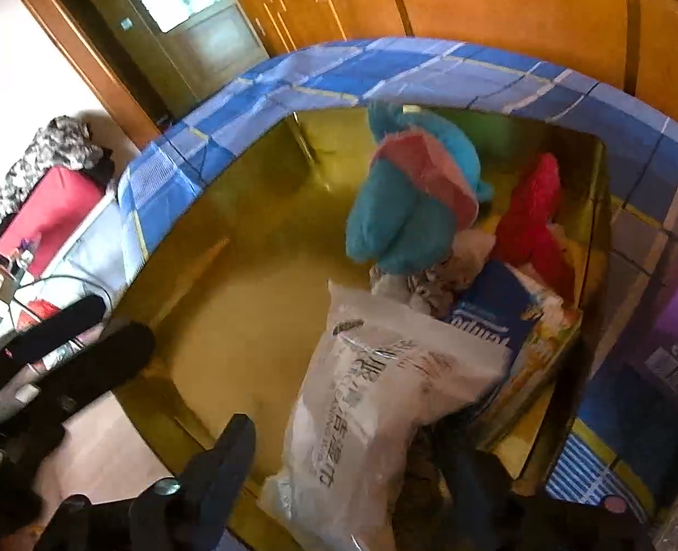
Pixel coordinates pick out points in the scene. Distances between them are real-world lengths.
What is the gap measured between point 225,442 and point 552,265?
0.510 feet

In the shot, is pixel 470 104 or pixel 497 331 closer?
pixel 497 331

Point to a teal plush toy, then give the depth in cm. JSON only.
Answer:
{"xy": [406, 206], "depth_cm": 14.4}

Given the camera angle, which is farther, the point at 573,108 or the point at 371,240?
the point at 573,108

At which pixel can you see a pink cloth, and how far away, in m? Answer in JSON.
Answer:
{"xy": [434, 162], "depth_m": 0.146}

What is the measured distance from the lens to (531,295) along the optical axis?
125mm

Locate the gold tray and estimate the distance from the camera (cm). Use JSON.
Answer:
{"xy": [218, 285], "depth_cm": 26.5}

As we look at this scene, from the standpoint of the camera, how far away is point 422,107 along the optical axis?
23.2cm

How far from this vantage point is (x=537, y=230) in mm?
149

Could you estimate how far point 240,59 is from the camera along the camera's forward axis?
286.0cm

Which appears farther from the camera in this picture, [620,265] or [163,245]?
[163,245]

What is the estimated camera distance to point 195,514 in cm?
5.9

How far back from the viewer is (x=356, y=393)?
0.108 meters

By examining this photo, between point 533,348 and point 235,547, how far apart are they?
0.187 m

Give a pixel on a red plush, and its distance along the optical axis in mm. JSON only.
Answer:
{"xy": [534, 218], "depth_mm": 156}

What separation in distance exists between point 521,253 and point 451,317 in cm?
5.0

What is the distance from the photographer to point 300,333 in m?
0.210

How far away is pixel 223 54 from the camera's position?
2.735 m

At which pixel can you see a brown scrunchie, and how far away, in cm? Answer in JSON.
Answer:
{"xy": [417, 494], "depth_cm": 11.6}

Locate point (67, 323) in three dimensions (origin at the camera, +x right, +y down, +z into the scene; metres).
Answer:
(-0.137, 0.018, 0.130)

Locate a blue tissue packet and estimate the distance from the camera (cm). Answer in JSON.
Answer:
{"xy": [489, 323], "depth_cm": 13.0}

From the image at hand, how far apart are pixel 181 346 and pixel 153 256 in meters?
0.075

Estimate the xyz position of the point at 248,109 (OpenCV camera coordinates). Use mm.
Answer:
(-144, -272, 489)
